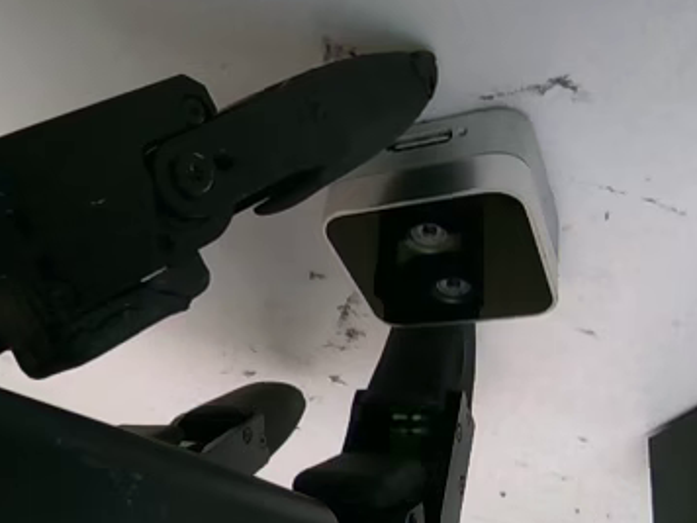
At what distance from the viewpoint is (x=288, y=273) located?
21.2 centimetres

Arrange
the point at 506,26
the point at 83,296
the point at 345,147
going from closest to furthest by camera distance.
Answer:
1. the point at 83,296
2. the point at 345,147
3. the point at 506,26

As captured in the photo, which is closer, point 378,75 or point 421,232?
point 378,75

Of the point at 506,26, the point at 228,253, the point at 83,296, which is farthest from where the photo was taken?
the point at 228,253

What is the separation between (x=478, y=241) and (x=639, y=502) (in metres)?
0.180

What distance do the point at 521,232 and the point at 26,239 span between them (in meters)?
0.097

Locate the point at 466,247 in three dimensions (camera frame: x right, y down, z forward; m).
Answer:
(0.023, -0.003, 0.157)

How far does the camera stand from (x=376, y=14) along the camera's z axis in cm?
14.5

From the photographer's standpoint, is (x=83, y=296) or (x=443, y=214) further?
(x=443, y=214)

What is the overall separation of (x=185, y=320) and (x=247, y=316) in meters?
0.022

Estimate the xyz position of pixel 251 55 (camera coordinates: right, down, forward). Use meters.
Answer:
(-0.020, -0.041, 0.156)

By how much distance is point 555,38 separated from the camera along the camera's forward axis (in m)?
0.144

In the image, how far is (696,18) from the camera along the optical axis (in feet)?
0.449

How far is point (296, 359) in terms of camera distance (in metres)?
0.248

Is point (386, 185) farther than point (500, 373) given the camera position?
No

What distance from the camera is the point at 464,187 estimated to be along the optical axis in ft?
0.475

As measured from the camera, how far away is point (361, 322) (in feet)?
0.736

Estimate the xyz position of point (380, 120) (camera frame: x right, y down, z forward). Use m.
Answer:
(0.005, -0.022, 0.121)

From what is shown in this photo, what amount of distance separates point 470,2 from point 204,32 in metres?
0.051

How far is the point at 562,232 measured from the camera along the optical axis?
18.1 centimetres

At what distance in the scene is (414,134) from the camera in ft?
0.524

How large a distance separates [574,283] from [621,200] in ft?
0.097
